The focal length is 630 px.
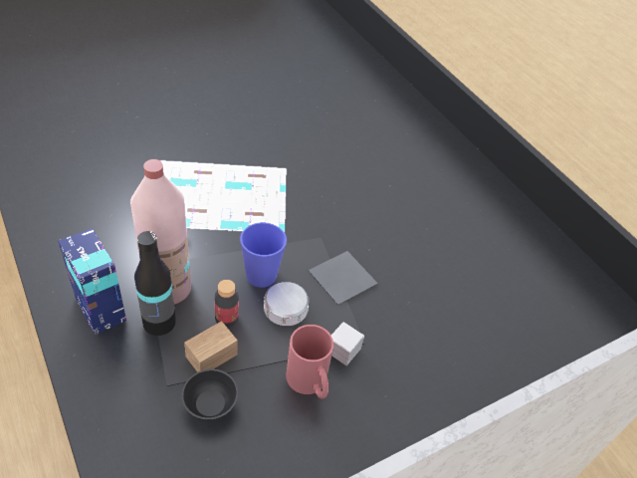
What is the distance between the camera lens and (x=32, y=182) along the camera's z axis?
138.2cm

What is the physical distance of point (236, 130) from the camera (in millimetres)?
1574

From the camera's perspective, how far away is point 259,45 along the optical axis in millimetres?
1854

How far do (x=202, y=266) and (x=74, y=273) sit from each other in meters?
0.278

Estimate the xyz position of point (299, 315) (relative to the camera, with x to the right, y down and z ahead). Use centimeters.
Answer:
(-3.6, 14.2, 117.3)

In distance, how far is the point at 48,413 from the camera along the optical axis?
6.159 feet

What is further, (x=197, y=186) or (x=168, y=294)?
(x=197, y=186)

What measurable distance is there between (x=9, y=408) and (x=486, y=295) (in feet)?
4.737

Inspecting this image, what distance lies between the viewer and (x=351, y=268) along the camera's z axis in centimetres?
130.0

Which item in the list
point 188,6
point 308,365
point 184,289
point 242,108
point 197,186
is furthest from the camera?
point 188,6

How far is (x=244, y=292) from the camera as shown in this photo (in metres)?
1.235

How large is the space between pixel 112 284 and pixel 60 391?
0.198 m

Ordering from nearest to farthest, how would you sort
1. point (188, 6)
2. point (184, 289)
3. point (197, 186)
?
point (184, 289) < point (197, 186) < point (188, 6)

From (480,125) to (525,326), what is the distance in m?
0.570

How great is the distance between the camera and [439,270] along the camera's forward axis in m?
1.328

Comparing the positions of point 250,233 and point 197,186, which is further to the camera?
point 197,186

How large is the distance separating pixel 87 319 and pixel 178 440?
298mm

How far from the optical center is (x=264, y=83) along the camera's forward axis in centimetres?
172.6

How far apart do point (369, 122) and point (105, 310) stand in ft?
2.817

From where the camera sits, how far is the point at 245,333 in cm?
117.2

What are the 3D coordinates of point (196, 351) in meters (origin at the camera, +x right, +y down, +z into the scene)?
(-0.209, 0.192, 1.082)

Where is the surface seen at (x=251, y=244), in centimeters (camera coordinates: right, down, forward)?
(-13.2, 1.1, 123.7)
